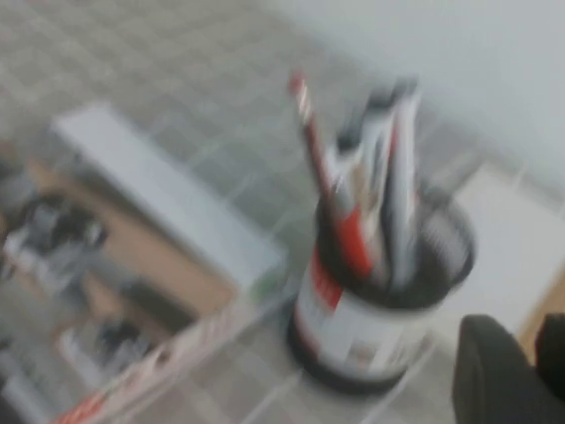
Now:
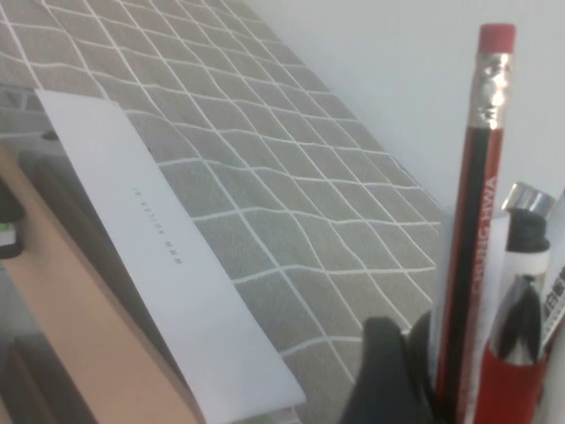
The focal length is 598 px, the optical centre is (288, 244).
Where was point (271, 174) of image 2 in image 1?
[220, 105]
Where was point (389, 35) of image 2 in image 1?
out of view
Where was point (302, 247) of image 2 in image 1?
[260, 155]
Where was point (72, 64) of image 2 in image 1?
[50, 82]
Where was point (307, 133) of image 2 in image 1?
[234, 52]
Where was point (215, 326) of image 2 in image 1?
[226, 234]
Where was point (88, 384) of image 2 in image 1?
[176, 290]
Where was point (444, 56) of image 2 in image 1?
out of view
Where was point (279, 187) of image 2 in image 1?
[229, 113]
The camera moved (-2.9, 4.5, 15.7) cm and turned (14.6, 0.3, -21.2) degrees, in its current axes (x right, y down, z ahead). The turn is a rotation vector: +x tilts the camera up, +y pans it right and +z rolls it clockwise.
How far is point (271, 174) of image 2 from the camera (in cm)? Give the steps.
Match in image 1: (220, 105)
Lens distortion: small
Corrected for the turn = (220, 105) rotated by (-14.6, -0.3, 21.2) degrees = (245, 241)
Shift in y = 241 - 174 = 67 px
Pixels from centre = 241 - 244 = -3 px
Depth = (focal length * move down - pixels from centre * move ahead) / shift = (598 * 4.5 - (-3) * 15.7) / 67 = (2691 - (-47.1)) / 67 = 2738.1 / 67 = 40.9 cm
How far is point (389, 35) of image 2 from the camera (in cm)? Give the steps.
Match in image 1: out of view, so can't triangulate
Estimated depth: about 56.2 cm
